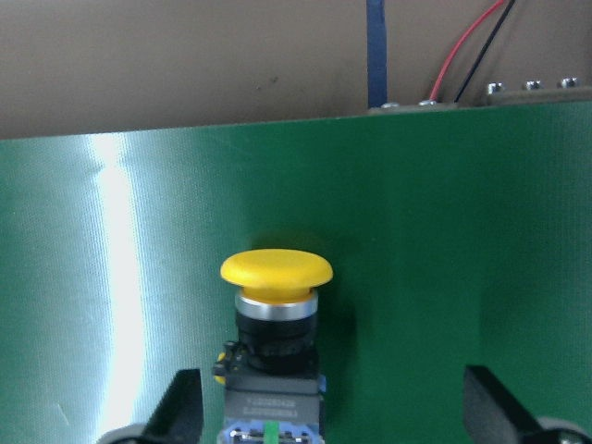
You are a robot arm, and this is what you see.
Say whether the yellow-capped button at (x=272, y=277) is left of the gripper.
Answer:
Yes
